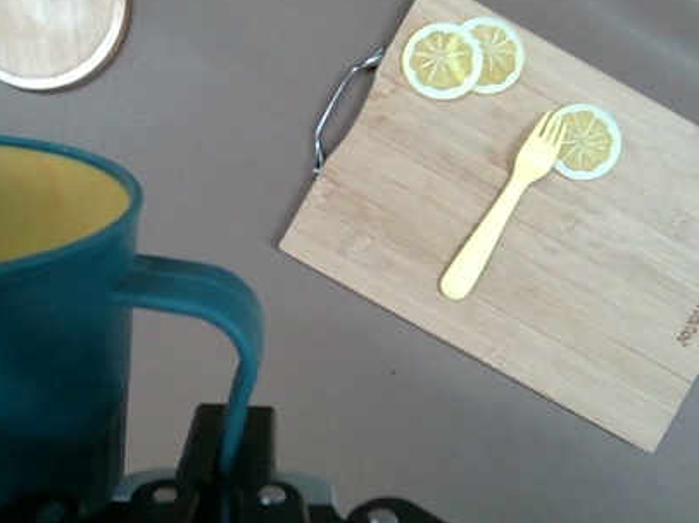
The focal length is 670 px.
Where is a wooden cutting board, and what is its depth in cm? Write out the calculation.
Location: (613, 282)
Endpoints: (465, 351), (614, 82)
Apparent size = √((614 - 465)² + (351 - 82)²) = 308 px
True size ≈ 23.4 cm
Depth = focal length × true size / apparent size = 670 × 23.4 / 308 = 50.9 cm
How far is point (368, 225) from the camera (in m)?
0.51
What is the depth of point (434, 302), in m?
0.51
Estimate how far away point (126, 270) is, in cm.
11.3
